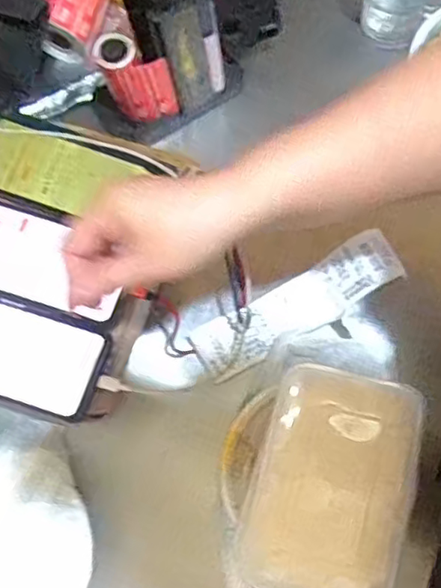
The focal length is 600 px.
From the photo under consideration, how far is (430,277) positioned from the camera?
696 millimetres

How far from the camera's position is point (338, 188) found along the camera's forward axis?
35.7 centimetres

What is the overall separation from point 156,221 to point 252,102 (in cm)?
37.2

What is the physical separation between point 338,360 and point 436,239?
236mm

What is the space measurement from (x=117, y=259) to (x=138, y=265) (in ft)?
0.044

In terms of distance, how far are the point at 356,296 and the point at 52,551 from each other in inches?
13.50

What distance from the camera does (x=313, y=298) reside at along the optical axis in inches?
22.81

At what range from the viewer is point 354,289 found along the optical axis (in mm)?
561

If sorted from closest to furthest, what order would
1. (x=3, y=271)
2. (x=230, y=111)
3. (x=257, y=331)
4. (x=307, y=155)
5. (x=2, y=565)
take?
1. (x=307, y=155)
2. (x=2, y=565)
3. (x=3, y=271)
4. (x=257, y=331)
5. (x=230, y=111)

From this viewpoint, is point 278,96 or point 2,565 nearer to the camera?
point 2,565

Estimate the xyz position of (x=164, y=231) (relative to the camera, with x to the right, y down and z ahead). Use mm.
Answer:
(-32, -36, 358)

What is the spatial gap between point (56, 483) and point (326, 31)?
549 millimetres

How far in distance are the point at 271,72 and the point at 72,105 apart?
217 mm

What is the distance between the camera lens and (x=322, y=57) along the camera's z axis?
2.234ft

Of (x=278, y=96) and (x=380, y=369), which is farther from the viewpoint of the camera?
(x=278, y=96)

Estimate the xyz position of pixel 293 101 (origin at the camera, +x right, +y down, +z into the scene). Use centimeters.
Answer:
(8.6, -22.0, 69.3)

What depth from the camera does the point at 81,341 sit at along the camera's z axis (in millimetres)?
496

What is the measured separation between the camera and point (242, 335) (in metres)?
0.570

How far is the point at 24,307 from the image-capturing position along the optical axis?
511mm

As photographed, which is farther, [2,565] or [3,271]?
[3,271]

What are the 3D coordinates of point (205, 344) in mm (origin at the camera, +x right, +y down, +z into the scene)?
(-13, 48, 564)

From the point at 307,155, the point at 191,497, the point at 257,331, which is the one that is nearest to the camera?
the point at 307,155

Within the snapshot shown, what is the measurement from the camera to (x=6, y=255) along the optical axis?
0.525 meters
